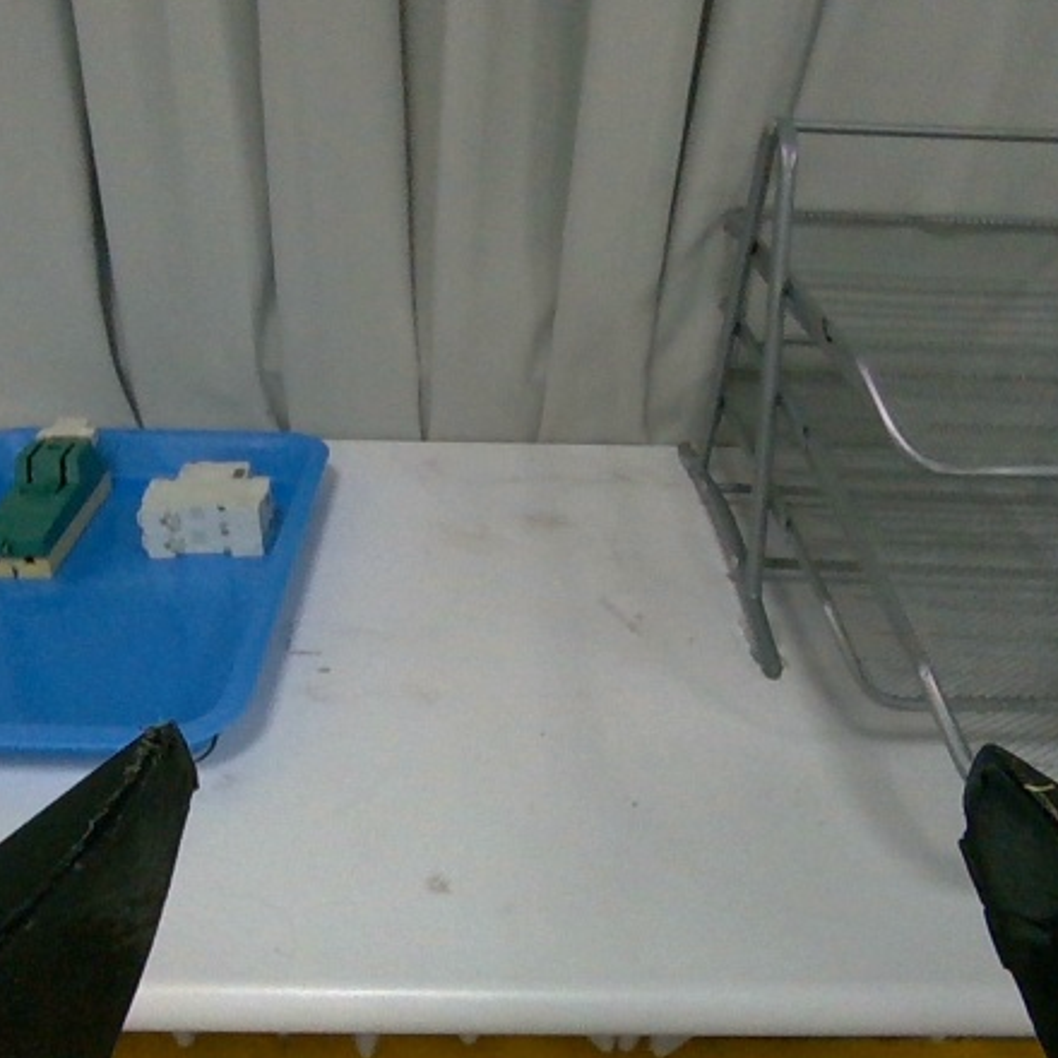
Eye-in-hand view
Does the white component located at (x=212, y=508) measure over 130 millimetres across? Return a boolean.
False
Which way must the white component located at (x=212, y=508) move to be centred horizontally in the photo, right or left?
right
